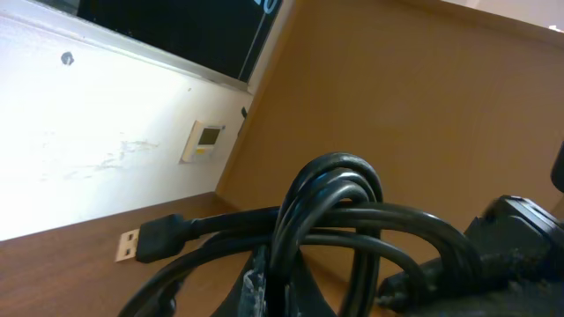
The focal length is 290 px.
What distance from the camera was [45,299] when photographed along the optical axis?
1.407ft

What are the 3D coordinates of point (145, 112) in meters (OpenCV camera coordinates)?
(-0.296, -0.102, 0.616)

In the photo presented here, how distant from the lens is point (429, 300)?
12.2 centimetres

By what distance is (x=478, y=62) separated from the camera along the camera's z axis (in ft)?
2.30

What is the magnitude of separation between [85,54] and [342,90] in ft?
2.08

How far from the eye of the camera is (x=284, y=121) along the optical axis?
0.93 meters

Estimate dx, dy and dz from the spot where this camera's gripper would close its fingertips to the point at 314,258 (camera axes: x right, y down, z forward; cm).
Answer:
(10.0, 27.9, 80.3)

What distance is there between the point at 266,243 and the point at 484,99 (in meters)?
0.81

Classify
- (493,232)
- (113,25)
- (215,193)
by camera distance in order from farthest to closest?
(215,193)
(113,25)
(493,232)

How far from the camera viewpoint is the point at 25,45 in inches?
15.44

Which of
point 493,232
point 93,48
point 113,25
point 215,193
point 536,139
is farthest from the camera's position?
point 215,193

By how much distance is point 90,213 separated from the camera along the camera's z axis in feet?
2.02

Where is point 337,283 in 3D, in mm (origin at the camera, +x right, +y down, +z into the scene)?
(158, 362, 826)

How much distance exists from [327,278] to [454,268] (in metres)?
0.77

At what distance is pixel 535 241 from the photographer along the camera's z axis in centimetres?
13.2

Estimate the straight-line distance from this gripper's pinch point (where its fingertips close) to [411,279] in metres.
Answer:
0.06

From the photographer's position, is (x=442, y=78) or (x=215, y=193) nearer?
(x=442, y=78)

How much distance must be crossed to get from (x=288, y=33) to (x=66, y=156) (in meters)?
0.70

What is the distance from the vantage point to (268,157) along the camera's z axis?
3.137 feet

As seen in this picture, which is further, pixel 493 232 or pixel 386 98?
pixel 386 98

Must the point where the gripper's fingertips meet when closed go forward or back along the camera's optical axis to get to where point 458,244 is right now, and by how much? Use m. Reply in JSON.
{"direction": "forward", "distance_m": 0.021}

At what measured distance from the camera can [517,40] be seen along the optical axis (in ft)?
2.18

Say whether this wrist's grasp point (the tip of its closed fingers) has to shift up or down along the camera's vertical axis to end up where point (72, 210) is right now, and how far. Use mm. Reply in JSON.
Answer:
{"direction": "down", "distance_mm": 72}

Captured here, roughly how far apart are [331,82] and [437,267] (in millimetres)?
789

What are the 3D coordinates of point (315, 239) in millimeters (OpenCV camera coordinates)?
(11, 28, 98)

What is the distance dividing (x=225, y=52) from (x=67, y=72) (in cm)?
43.7
